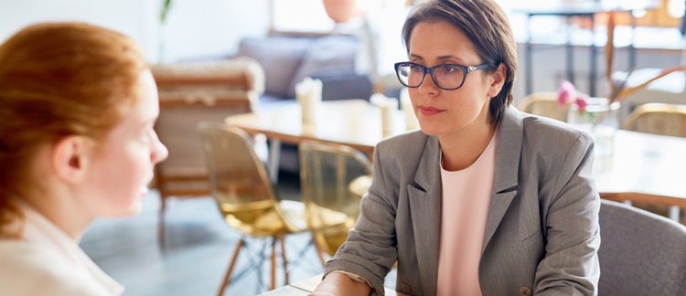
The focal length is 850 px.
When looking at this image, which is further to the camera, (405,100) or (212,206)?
(212,206)

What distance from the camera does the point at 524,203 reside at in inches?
66.2

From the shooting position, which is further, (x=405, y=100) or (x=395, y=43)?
(x=395, y=43)

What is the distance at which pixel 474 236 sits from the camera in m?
1.78

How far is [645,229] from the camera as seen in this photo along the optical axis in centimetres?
170

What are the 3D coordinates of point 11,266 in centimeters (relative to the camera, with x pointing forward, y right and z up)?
(89, -34, -12)

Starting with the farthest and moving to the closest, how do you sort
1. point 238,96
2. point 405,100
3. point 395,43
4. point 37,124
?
point 395,43, point 238,96, point 405,100, point 37,124

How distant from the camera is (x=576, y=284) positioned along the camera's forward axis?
1.56m

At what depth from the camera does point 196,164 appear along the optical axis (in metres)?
4.68

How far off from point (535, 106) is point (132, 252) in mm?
2241

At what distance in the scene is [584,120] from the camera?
291 cm

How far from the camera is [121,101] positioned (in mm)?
920

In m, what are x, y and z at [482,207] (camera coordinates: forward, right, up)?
(1.78, 0.29, -0.12)

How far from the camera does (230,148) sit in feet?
11.3

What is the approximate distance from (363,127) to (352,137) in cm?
21

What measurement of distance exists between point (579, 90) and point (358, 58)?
170 cm

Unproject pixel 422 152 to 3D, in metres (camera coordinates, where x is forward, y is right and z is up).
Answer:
(1.85, 0.17, -0.01)

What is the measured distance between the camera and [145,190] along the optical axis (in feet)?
3.40

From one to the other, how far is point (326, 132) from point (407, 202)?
1746 millimetres

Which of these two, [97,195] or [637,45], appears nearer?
[97,195]

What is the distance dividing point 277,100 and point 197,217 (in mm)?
2090

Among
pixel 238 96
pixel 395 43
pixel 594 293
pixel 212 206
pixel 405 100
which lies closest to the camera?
pixel 594 293

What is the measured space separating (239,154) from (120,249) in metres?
1.47
